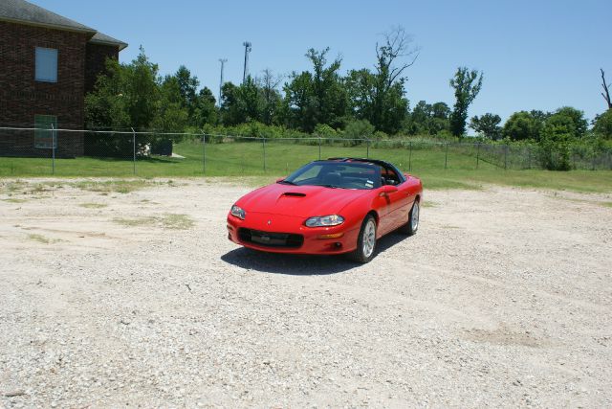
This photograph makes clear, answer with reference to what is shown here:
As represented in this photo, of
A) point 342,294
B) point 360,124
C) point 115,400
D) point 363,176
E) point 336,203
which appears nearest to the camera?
point 115,400

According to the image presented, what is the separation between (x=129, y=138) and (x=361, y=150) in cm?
1928

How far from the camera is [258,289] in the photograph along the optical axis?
5.64m

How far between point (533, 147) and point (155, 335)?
117 ft

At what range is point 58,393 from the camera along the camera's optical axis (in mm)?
3268

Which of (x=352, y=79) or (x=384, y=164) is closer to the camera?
(x=384, y=164)

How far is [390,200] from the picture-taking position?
26.3 feet

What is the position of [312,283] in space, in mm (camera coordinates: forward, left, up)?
(6051, -70, -881)

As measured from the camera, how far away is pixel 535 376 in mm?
3877

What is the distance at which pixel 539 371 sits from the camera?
13.1 ft

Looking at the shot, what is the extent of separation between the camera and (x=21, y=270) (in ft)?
19.8

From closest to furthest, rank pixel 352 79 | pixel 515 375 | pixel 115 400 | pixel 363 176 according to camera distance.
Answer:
pixel 115 400 → pixel 515 375 → pixel 363 176 → pixel 352 79

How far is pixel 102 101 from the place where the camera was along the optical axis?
30.1 meters

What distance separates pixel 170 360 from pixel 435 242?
602cm

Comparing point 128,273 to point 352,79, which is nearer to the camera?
point 128,273

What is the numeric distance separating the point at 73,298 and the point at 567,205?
1466cm

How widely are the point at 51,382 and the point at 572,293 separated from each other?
5460 mm

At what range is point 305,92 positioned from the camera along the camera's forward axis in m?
78.2

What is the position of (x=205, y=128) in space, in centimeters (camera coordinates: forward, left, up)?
(6512, 1220, 913)

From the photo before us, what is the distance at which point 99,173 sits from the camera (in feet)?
64.8

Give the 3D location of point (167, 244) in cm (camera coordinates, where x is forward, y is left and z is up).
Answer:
(780, 200, -58)

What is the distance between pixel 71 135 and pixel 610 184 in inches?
1110

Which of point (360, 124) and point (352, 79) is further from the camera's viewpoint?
point (352, 79)
